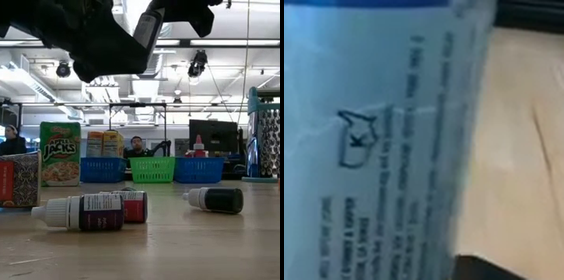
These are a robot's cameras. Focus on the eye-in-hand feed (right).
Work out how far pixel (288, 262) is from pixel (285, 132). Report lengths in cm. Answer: 1.7
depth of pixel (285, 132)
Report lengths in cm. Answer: 7.1
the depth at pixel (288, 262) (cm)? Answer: 7.6
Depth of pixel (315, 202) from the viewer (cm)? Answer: 7.3
